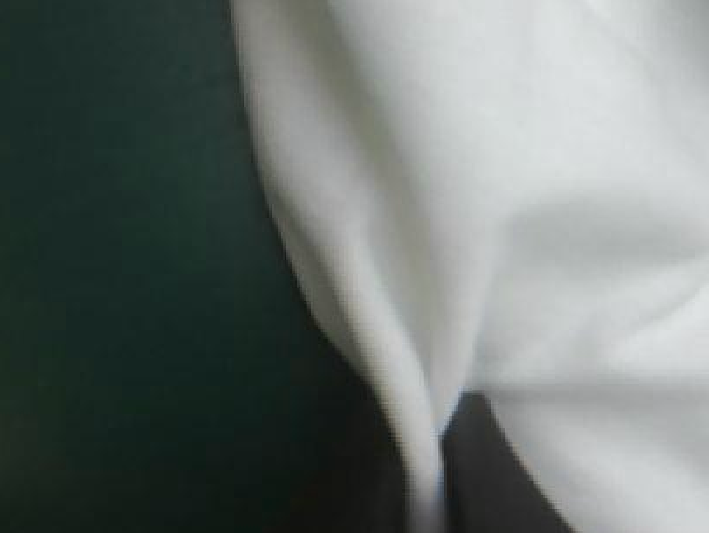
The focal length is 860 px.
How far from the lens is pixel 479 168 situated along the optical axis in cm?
11.3

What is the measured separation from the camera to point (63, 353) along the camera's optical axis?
115 millimetres

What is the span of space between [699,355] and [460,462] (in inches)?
1.80

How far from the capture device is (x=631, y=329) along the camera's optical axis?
12.0 cm

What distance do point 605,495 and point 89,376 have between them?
0.073m

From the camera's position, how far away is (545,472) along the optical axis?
12.3 cm

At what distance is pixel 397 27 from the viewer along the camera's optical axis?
11.3 centimetres

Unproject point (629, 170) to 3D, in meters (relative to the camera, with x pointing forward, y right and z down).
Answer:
(0.117, 0.038, -0.013)

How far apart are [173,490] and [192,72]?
0.181 feet

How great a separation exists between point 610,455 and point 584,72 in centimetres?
5.5

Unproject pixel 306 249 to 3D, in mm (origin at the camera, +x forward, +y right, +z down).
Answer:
(117, -6, -2)

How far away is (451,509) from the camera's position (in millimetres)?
93

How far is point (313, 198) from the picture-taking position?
0.380ft

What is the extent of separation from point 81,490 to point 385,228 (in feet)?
0.169

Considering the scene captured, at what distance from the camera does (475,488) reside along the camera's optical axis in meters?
0.091

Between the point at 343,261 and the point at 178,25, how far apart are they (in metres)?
0.038

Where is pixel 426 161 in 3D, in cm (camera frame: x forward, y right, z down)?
(11.3, 1.0, -1.4)

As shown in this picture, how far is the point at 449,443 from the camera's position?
102mm
